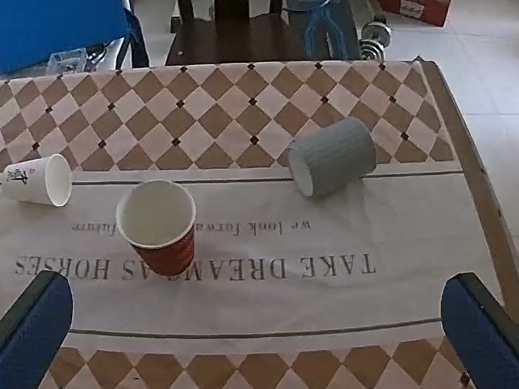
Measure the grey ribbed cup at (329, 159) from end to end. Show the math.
Real size ~ 11.9 cm
Opposite edges: (292, 175), (373, 141)
Apparent size = sqrt((373 - 292)**2 + (175 - 141)**2) = 88 px
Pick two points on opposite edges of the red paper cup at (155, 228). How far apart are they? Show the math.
Real size ~ 8.7 cm
Opposite edges: (117, 228), (193, 228)
Apparent size = 193 - 117 = 76 px
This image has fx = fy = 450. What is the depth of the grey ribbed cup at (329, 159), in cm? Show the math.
Depth = focal length * real size / apparent size = 450 * 11.9 / 88 = 60.9 cm
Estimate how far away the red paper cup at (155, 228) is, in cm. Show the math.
Depth = focal length * real size / apparent size = 450 * 8.7 / 76 = 51.5 cm
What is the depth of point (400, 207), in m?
0.615
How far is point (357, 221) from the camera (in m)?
0.602
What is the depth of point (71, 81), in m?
0.791
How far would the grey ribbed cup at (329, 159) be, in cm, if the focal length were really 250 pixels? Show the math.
Depth = focal length * real size / apparent size = 250 * 11.9 / 88 = 33.8 cm
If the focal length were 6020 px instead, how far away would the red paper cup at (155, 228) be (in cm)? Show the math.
Depth = focal length * real size / apparent size = 6020 * 8.7 / 76 = 689.1 cm
